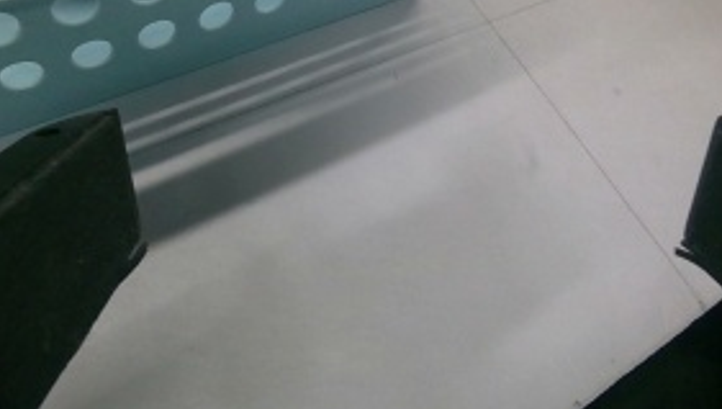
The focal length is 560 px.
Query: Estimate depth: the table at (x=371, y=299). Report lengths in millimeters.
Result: 139 millimeters
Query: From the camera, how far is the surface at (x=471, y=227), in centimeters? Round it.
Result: 15 centimeters
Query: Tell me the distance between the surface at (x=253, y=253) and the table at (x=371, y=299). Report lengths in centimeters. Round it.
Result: 3 centimeters
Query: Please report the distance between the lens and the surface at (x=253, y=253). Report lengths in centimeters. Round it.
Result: 14 centimeters
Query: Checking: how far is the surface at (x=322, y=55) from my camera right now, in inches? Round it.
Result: 7 inches
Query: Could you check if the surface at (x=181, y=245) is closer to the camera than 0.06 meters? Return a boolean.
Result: False
